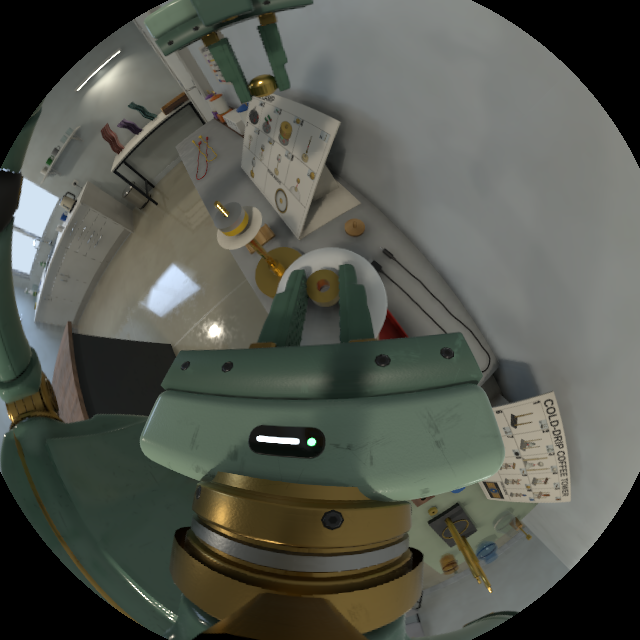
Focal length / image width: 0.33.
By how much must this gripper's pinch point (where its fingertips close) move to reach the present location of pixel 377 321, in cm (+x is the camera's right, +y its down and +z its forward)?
(4.3, 3.0, 1.4)

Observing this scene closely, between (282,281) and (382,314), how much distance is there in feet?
0.287

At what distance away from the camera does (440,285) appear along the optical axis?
0.434m

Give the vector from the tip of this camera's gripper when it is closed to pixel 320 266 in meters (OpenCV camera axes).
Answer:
(-0.002, -0.012, 0.012)

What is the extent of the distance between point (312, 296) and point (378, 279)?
0.061 m

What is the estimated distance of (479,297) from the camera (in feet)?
1.144

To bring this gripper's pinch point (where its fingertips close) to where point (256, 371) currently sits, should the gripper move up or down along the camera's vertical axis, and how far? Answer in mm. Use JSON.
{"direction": "down", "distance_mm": 45}

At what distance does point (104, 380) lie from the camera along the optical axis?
683mm

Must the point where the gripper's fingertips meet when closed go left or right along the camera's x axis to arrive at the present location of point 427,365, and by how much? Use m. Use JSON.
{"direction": "right", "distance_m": 0.028}

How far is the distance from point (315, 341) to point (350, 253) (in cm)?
7.9

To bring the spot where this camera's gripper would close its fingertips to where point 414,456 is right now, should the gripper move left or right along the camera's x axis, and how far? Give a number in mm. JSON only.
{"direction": "right", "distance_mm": 18}

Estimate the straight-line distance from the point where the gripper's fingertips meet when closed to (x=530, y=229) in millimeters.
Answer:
276

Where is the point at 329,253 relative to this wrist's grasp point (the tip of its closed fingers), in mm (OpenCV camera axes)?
(5, -25, 18)

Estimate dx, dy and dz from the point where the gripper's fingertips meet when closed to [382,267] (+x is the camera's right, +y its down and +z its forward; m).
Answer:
(0.139, -0.090, 0.311)

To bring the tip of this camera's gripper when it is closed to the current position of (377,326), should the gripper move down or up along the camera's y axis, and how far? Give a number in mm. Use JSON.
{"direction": "down", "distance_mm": 34}

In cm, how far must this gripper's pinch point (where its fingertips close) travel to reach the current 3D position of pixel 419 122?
29.1

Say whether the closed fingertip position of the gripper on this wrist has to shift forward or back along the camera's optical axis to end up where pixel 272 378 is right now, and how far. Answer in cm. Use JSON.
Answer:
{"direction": "back", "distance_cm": 8.9}

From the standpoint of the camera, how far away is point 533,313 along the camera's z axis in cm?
22.1

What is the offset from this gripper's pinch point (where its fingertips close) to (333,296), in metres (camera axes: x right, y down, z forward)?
(0.006, 0.014, -0.009)

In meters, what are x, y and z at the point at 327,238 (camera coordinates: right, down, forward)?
(0.018, -0.198, 0.492)
